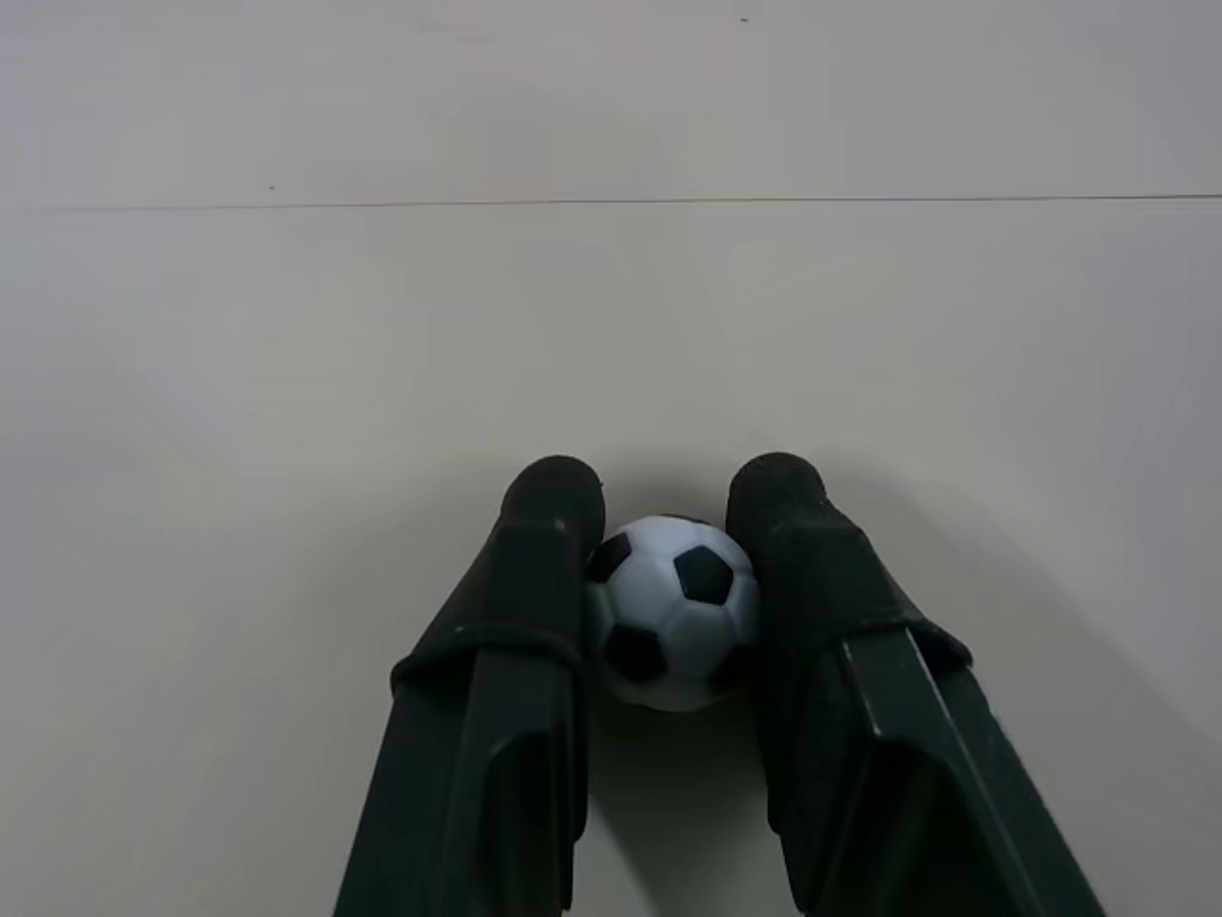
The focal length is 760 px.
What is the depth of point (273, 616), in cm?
9.6
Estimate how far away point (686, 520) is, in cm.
8.3
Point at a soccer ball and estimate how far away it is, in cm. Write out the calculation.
Pixel: (673, 593)
Endpoints: (671, 516), (671, 711)
Span in pixels = 711 - 516 = 195 px
True span ≈ 2.0 cm
Distance = focal length × true span / span in pixels = 760 × 2.0 / 195 = 7.8 cm
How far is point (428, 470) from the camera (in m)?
0.109
